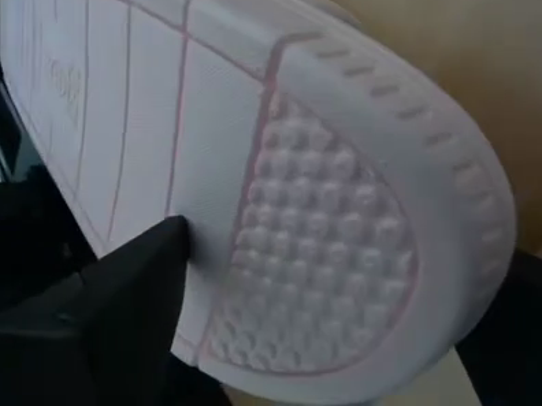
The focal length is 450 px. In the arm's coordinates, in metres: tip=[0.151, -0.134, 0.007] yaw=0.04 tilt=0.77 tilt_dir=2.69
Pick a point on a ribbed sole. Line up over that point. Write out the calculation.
Ribbed sole: pixel (277, 174)
Spot straight below the gripper: (306, 241)
Offset right in the image ≈ 0.012 m, ignoring height (the point only appears left of the landing spot because of the viewpoint)
Offset up in the image ≈ 0.018 m
Image right, in the arm's axes = (cos(yaw), sin(yaw)) = (cos(0.04), sin(0.04)) = (0.999, 0.040)
Image up, in the arm's axes = (-sin(yaw), cos(yaw)) = (-0.040, 0.999)
Move = offset right × image right + offset up × image up = 0.012 × (0.999, 0.040) + 0.018 × (-0.040, 0.999) = (0.011, 0.018) m
New position = tip + move = (0.151, -0.134) + (0.011, 0.018) = (0.162, -0.116) m
Length of the move = √(0.011² + 0.018²) = 0.021 m
Lined up to begin with (within 0.02 m)? 0.021 ≥ 0.02, so no
